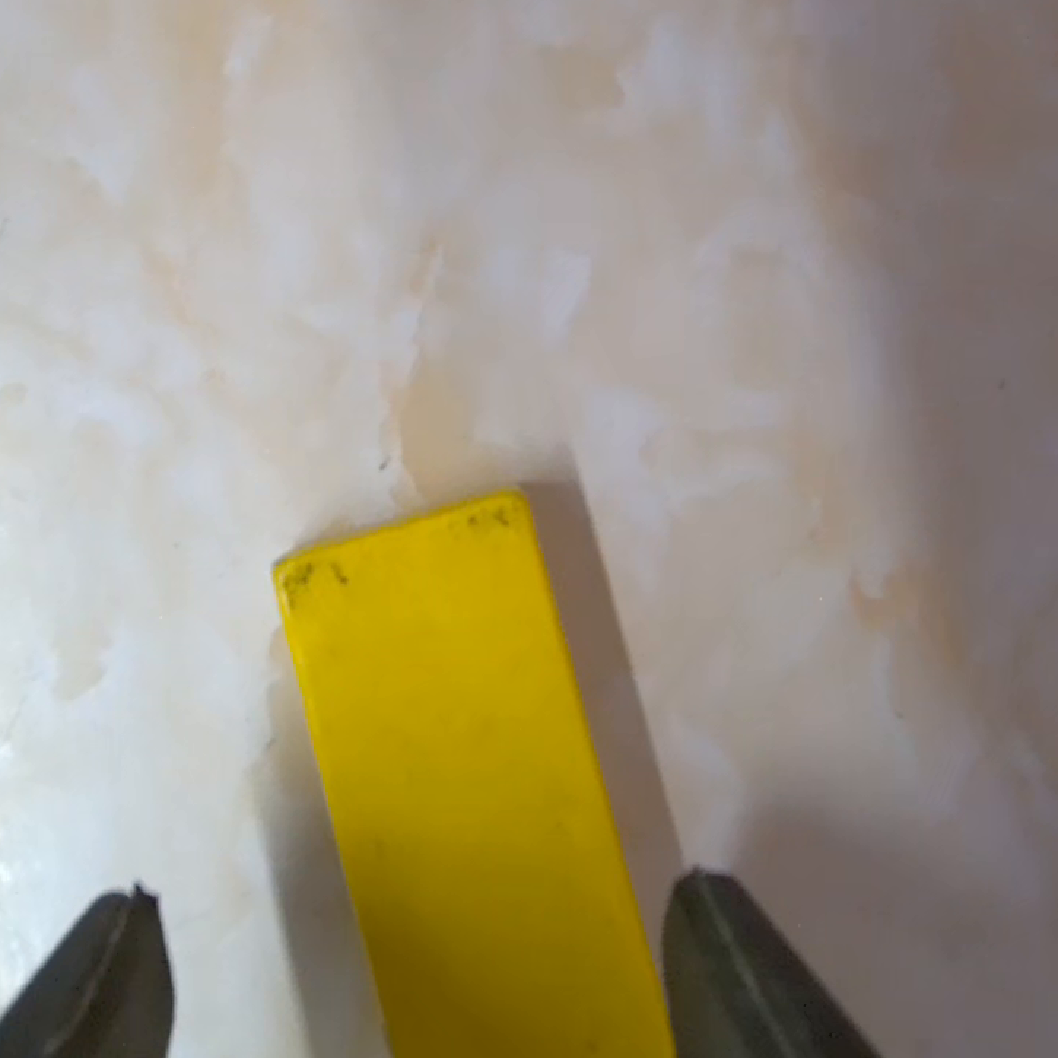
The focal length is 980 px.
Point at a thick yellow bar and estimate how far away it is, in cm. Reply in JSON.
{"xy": [466, 793], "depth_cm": 10.6}
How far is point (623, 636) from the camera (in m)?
0.121
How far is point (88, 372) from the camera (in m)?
0.122
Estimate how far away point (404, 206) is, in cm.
12.4
